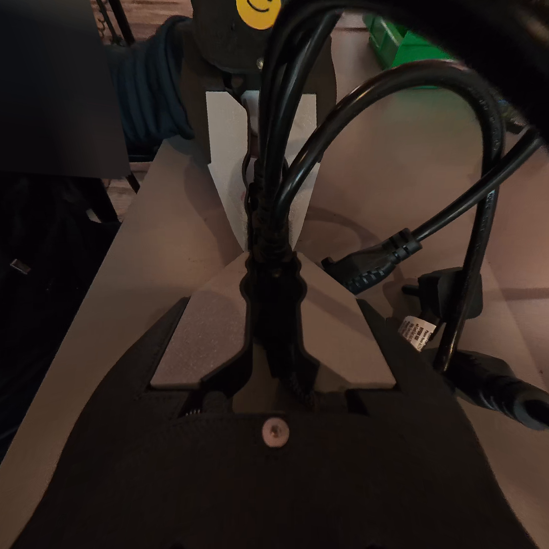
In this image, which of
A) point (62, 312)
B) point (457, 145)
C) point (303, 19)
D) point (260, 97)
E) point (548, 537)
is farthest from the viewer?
point (457, 145)

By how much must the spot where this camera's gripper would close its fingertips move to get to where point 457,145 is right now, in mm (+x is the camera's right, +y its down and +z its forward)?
(225, -144, 130)

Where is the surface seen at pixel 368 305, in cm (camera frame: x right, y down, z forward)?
(3.7, 1.2, 9.1)

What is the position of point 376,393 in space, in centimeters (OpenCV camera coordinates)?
(2.7, 3.2, 6.2)

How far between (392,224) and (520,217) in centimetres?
12.7

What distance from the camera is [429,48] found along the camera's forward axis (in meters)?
0.30

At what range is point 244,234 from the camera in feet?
0.53

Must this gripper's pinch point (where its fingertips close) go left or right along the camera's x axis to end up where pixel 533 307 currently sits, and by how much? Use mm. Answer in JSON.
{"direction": "right", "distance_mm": 204}

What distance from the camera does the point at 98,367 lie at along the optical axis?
15.9cm

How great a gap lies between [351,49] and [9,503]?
2.216 feet

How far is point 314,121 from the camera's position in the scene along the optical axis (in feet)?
0.49

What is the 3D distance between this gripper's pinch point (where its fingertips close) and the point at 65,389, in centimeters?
16.5

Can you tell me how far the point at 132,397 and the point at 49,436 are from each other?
0.14 meters

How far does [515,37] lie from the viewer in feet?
0.09

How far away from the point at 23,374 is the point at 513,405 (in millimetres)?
388

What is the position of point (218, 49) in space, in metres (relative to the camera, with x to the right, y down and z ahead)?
(-0.032, -0.131, 0.134)

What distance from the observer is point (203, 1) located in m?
0.13

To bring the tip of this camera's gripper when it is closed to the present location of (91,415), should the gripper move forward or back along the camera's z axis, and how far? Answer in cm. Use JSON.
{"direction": "back", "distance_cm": 9.6}

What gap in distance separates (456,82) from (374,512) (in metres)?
0.14

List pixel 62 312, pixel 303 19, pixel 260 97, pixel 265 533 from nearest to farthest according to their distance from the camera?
1. pixel 265 533
2. pixel 303 19
3. pixel 260 97
4. pixel 62 312

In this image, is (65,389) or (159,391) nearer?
(159,391)

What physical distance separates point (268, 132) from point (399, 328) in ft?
0.48

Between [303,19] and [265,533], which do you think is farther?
[303,19]

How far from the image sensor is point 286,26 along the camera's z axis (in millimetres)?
62

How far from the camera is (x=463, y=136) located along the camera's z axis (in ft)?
0.96

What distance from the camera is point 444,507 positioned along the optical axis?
0.132 feet
